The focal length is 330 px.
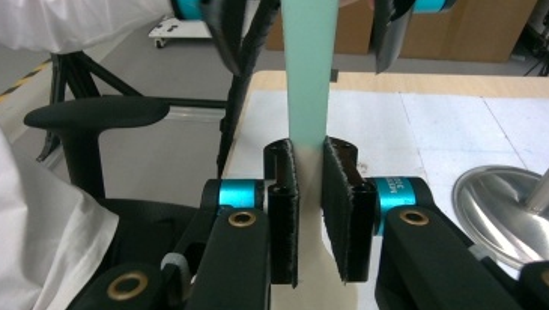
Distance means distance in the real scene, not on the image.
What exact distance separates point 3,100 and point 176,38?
1046mm

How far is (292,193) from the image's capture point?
76 millimetres

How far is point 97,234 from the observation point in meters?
0.428

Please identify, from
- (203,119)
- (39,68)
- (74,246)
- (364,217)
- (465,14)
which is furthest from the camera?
(39,68)

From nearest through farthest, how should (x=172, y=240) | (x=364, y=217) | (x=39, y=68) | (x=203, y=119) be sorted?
(x=364, y=217) → (x=172, y=240) → (x=203, y=119) → (x=39, y=68)

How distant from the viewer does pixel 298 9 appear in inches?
3.03

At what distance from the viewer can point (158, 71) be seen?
1888 mm

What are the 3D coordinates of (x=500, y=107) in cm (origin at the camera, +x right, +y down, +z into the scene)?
(34.7, -7.3, 50.0)

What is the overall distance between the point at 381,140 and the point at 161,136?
1188 millimetres

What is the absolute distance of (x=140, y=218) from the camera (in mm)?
551

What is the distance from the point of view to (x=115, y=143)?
142.9 cm

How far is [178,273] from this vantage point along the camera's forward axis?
63 millimetres

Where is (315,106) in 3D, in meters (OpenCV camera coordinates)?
(0.012, -0.014, 0.095)

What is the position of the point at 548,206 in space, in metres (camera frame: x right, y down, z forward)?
(0.295, 0.056, 0.351)

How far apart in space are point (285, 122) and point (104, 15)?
265 millimetres

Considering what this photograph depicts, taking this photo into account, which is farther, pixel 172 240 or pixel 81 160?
pixel 81 160

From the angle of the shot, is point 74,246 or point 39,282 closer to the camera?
point 39,282

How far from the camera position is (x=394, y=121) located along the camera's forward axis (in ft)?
1.582

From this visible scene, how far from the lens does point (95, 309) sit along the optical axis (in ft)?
0.161

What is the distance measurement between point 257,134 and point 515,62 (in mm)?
2068

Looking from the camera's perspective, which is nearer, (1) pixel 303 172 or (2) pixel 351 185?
(2) pixel 351 185

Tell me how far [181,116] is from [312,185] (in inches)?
59.20

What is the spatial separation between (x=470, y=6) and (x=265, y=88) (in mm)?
1705
